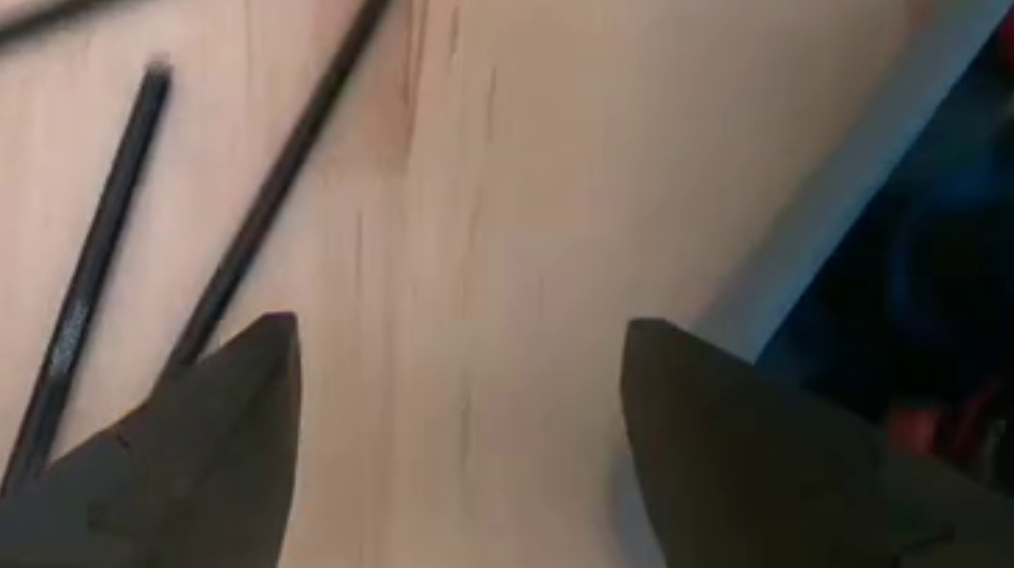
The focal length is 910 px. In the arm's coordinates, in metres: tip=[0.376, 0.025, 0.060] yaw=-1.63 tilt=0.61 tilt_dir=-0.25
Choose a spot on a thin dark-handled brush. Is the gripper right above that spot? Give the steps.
Thin dark-handled brush: pixel (277, 185)
Where the gripper would land: (399, 423)
Error right in the picture: about -0.025 m
Error up in the picture: about 0.045 m
Picture right, in the arm's axes = (cos(yaw), sin(yaw)) = (cos(-1.63), sin(-1.63)) = (-0.059, -0.998)
Picture up, in the arm's axes = (-sin(yaw), cos(yaw)) = (0.998, -0.059)
Move = error right * picture right + error up * picture up = -0.025 * (-0.059, -0.998) + 0.045 * (0.998, -0.059) = (0.046, 0.022) m
New position = tip + move = (0.376, 0.025) + (0.046, 0.022) = (0.422, 0.047) m
Length of the move = sqrt(0.046^2 + 0.022^2) = 0.051 m
Lined up (within 0.02 m)? 0.051 >= 0.02, so no
